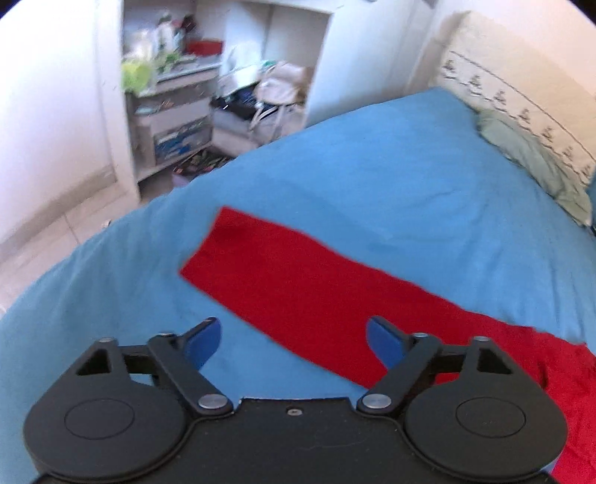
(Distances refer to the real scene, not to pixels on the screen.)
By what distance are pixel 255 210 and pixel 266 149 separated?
117 mm

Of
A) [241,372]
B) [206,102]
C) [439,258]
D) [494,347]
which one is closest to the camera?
[494,347]

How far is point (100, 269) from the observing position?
21.0 centimetres

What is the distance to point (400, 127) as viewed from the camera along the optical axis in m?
0.53

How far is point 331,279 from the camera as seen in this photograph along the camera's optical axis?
25.7cm

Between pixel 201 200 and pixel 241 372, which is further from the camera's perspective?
pixel 201 200

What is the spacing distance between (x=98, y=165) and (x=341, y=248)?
0.91 meters

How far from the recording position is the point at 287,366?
0.669 feet

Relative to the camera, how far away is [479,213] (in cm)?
42.3

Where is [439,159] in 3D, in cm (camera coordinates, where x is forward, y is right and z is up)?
(49.8, 30.3, 21.3)

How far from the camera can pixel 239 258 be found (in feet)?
0.81

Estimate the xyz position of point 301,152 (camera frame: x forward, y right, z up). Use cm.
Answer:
(35.9, 0.7, 14.7)

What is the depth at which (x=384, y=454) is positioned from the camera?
44 millimetres

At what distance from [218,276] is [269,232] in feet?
0.23

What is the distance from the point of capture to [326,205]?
312mm

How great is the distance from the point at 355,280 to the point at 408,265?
0.262 ft

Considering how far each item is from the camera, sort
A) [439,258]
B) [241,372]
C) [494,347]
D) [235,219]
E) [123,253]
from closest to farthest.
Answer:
[494,347] → [241,372] → [123,253] → [235,219] → [439,258]

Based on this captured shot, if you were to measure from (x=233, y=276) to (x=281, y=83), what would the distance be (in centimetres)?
67.6

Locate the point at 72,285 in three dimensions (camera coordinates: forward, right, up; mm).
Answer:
(191, -206, -24)

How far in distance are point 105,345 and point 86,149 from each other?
93.2cm

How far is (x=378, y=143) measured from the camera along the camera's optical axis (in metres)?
0.45

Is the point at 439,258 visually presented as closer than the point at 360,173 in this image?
Yes

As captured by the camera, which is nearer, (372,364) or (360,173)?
(372,364)
